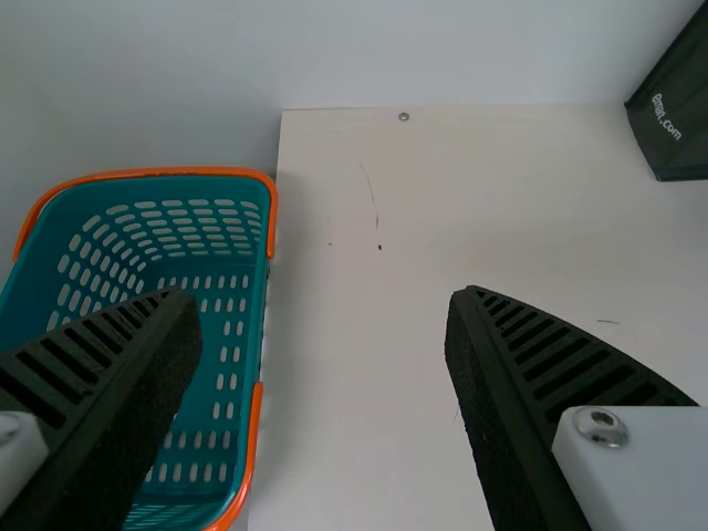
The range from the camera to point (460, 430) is 406mm.
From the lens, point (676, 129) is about 490mm away.
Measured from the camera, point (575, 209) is 514mm away.
